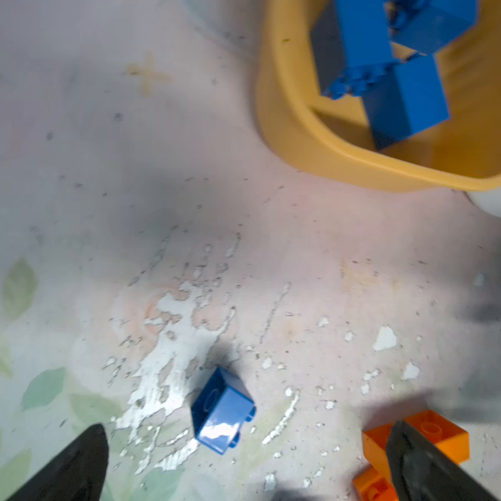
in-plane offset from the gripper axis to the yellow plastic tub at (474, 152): Right: 15 cm and up: 7 cm.
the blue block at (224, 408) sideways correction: Left: 1 cm.
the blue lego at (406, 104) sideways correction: Right: 10 cm.
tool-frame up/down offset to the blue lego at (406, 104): Up: 9 cm.
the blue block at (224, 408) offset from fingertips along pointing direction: 5 cm.
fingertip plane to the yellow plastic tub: 13 cm.
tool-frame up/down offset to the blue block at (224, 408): Down: 4 cm.
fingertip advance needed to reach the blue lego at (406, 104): 13 cm.
